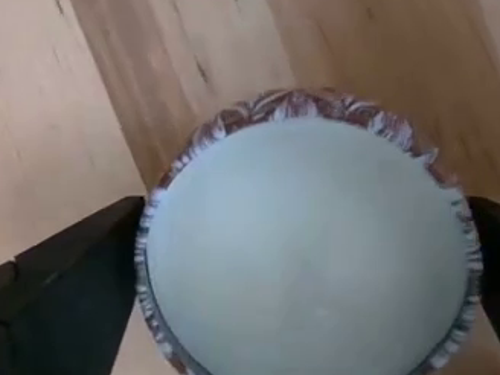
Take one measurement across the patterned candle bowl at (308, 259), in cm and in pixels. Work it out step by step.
Real span: about 5.8 cm
Edge pixels: (136, 244), (477, 248)
Span in pixels = sqrt((477 - 136)^2 + (248 - 244)^2) = 341 px
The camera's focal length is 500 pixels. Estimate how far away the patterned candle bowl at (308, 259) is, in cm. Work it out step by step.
Distance from the camera = focal length * real span / span in pixels = 500 * 5.8 / 341 = 8.5 cm
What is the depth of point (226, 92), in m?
0.12
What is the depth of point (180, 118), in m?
0.12
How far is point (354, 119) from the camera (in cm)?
8.0
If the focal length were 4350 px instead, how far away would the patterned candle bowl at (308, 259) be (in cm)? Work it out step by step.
Distance from the camera = focal length * real span / span in pixels = 4350 * 5.8 / 341 = 74.0 cm
